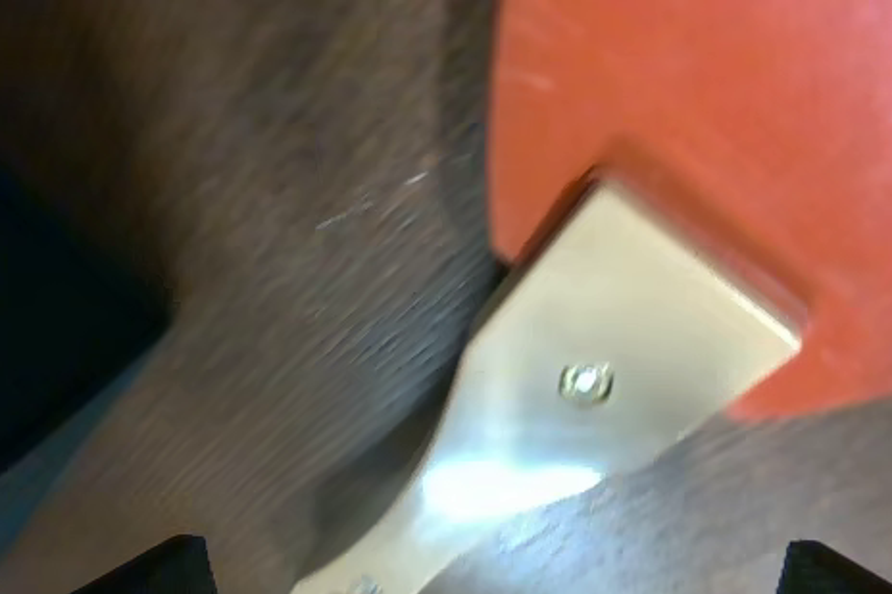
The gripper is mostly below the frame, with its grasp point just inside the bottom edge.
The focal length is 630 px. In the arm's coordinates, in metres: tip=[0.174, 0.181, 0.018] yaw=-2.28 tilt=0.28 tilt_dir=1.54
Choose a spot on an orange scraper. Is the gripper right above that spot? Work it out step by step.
Orange scraper: pixel (800, 181)
Where the gripper would land: (516, 487)
Gap right in the image ≈ 0.035 m
Gap up in the image ≈ 0.055 m
Image right, in the arm's axes = (cos(yaw), sin(yaw)) = (cos(-2.28), sin(-2.28)) = (-0.651, -0.759)
Image up, in the arm's axes = (-sin(yaw), cos(yaw)) = (0.759, -0.651)
Move = gap right × image right + gap up × image up = 0.035 × (-0.651, -0.759) + 0.055 × (0.759, -0.651) = (0.019, -0.062) m
Target = tip + move = (0.174, 0.181) + (0.019, -0.062) = (0.193, 0.119) m
Distance to move = √(0.019² + (-0.062)²) = 0.065 m
Lined up (within 0.02 m)? 0.065 ≥ 0.02, so no
